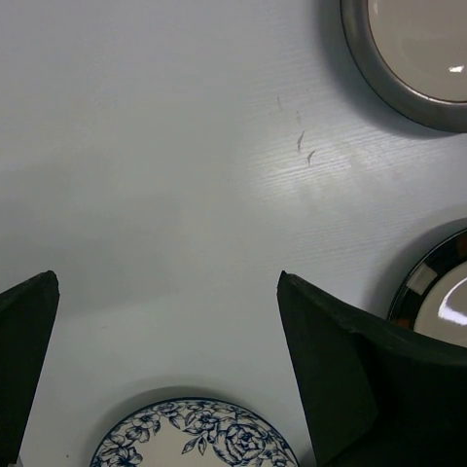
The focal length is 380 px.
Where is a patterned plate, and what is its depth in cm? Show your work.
Pixel: (194, 432)
Endpoints: (110, 432), (277, 432)
Apparent size = 277 - 110 = 167 px
Real size ≈ 16.3 cm
Distance from the camera = focal length · real size / apparent size = 380 · 16.3 / 167 = 37.1 cm
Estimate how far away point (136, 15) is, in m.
0.33
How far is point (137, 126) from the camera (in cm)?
34.8
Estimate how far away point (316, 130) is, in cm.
34.3
